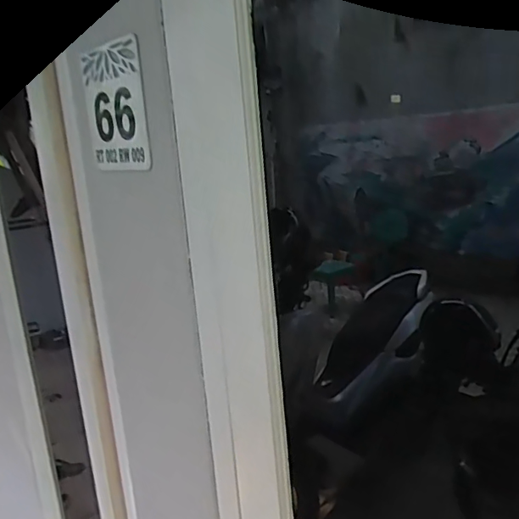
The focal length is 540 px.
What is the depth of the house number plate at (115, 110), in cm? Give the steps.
Endpoints: (108, 41), (123, 170)
Physical size ≈ 16.2 cm
Size in the image = √((123 − 108)² + (170 − 41)²) = 130 px
Depth = focal length × physical size ÷ size in the image = 540 × 16.2 ÷ 130 = 67.3 cm
